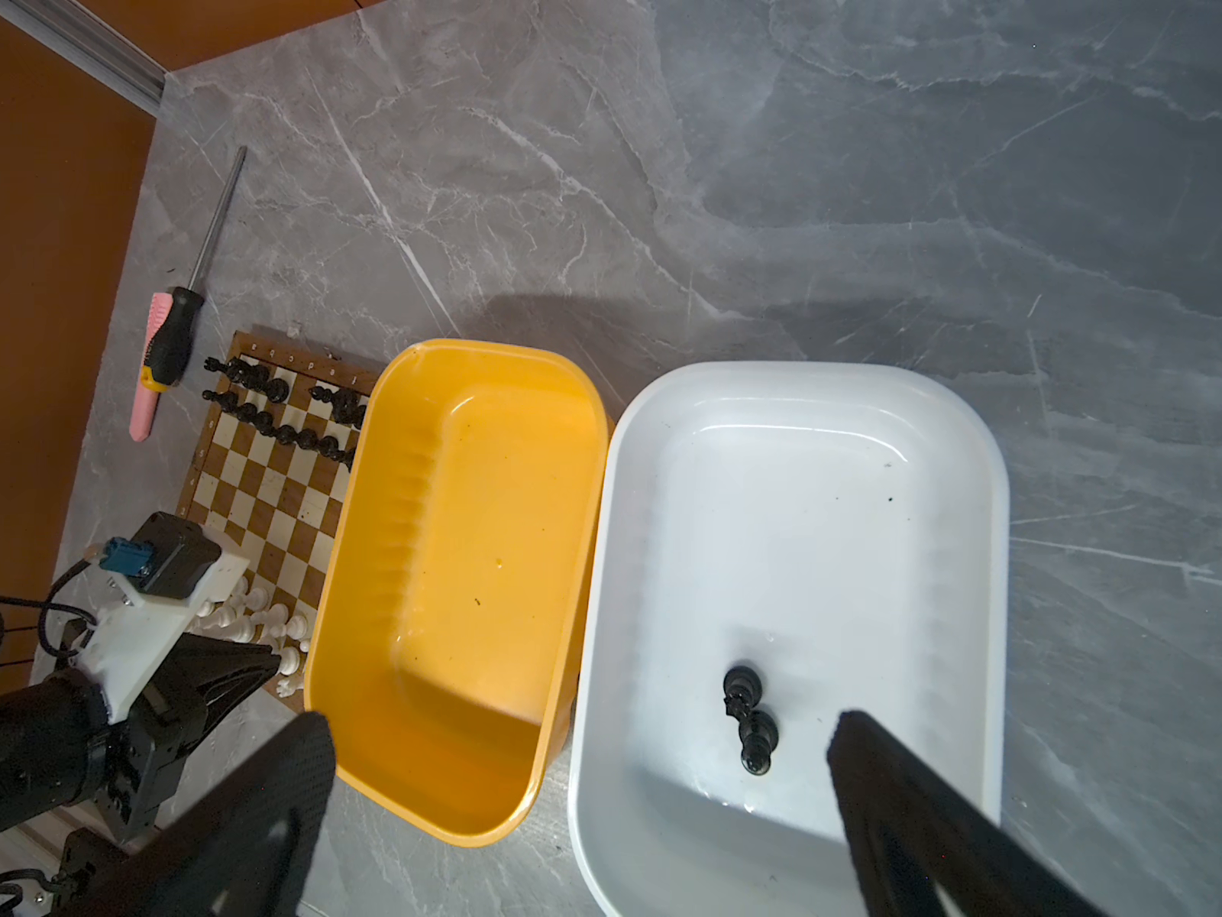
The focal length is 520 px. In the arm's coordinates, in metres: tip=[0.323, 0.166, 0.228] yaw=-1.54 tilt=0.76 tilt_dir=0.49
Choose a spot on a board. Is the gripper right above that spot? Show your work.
Board: at (269, 491)
Going straight down, the gripper lands at: (722, 611)
Error right in the picture ≈ -0.351 m
Error up in the picture ≈ 0.078 m
Picture right, in the arm's axes = (cos(yaw), sin(yaw)) = (cos(-1.54), sin(-1.54)) = (0.031, -1.000)
Picture up, in the arm's axes = (-sin(yaw), cos(yaw)) = (1.000, 0.031)
Move = error right · picture right + error up · picture up = -0.351 · (0.031, -1.000) + 0.078 · (1.000, 0.031) = (0.067, 0.353) m
Target = tip + move = (0.323, 0.166) + (0.067, 0.353) = (0.390, 0.519) m
Distance to move = √(0.067² + 0.353²) = 0.359 m
Lined up (within 0.02 m)? 0.359 ≥ 0.02, so no
